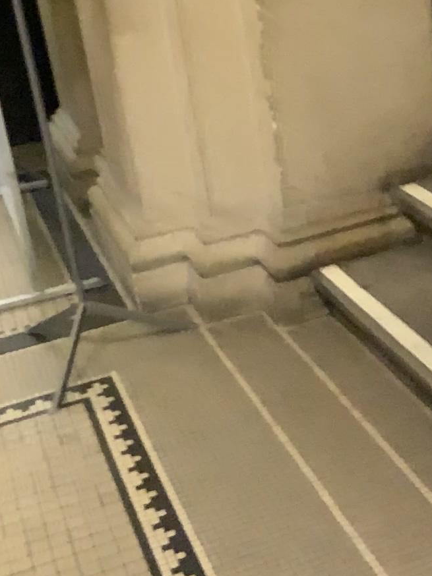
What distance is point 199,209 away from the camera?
3.25m

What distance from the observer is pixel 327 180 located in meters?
3.11

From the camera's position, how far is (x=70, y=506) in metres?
2.49

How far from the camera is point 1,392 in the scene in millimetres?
3007

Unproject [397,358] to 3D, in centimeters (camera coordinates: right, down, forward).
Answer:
(46, 18, 268)

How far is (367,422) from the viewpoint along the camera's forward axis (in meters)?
2.62

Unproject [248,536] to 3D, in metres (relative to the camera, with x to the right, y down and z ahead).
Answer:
(0.07, 0.52, 2.29)

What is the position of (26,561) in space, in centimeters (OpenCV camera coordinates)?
(-40, 58, 233)

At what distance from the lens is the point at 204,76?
3083mm

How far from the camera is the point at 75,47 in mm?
4053

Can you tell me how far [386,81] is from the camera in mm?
3068

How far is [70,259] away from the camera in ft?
12.2
